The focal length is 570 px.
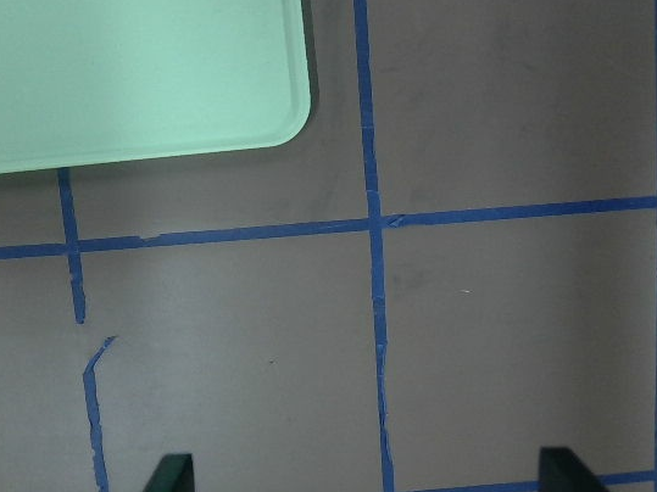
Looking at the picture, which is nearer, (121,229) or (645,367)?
(121,229)

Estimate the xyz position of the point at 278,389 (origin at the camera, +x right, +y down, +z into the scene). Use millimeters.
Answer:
(-42, 121, 473)

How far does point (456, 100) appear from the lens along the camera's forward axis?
0.453 metres

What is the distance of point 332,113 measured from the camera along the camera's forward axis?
0.449 metres

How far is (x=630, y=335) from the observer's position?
1.585 ft

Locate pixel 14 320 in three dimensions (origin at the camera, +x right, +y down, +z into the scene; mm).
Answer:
(-256, 61, 455)

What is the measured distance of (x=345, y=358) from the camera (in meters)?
0.473

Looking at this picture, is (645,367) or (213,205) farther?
(645,367)

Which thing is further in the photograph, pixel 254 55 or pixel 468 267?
pixel 468 267

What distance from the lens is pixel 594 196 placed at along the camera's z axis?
467 mm

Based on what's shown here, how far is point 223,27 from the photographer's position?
0.436m

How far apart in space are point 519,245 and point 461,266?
0.051 m

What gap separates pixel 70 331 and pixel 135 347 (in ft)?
0.179

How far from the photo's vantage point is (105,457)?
1.550 ft

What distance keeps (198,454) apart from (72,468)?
0.107 m

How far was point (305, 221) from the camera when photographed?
1.503 ft

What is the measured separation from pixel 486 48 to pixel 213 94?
217mm

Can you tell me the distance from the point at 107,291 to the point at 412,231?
0.253m

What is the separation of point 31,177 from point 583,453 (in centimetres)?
51.7

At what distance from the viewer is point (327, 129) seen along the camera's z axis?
45.1 centimetres

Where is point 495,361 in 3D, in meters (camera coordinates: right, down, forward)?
(0.141, 0.098, 0.480)
